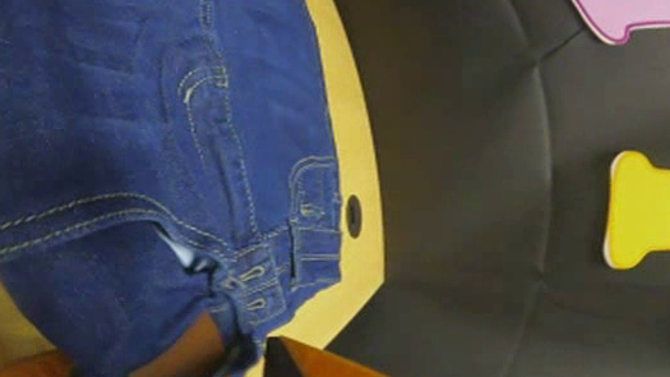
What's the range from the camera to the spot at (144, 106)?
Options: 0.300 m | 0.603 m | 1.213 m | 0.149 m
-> 0.149 m
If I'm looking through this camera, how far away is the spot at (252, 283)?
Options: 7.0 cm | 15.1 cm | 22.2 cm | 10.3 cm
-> 22.2 cm
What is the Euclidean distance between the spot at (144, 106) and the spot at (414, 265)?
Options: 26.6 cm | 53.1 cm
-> 53.1 cm
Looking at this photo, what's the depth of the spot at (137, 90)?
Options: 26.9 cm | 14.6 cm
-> 14.6 cm
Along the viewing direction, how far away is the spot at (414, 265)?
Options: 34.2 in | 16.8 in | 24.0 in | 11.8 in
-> 24.0 in
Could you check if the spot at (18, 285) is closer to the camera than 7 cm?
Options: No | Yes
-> No
